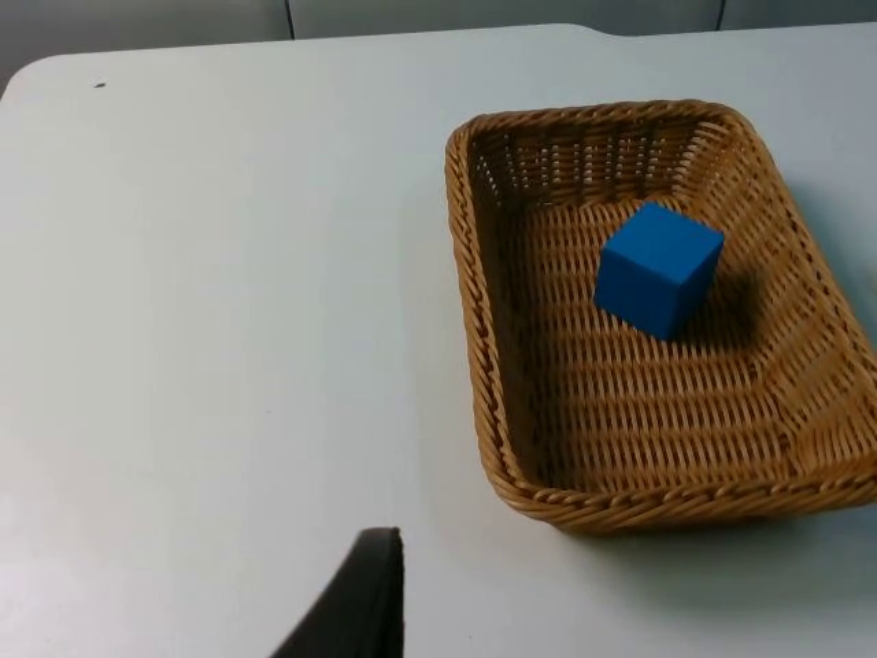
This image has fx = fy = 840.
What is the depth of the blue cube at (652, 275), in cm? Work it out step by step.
Physical size ≈ 6.9 cm
Edge pixels: (631, 323), (680, 214)
Size in pixels = √((680 - 631)² + (323 - 214)²) = 120 px
Depth = focal length · physical size / size in pixels = 840 · 6.9 / 120 = 48.3 cm
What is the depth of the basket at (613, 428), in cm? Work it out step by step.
Physical size ≈ 19.9 cm
Edge pixels: (466, 331), (841, 295)
Size in pixels = √((841 - 466)² + (331 - 295)²) = 377 px
Depth = focal length · physical size / size in pixels = 840 · 19.9 / 377 = 44.3 cm
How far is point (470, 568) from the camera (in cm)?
42.5
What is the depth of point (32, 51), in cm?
81.1
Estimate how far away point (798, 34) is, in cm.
73.9
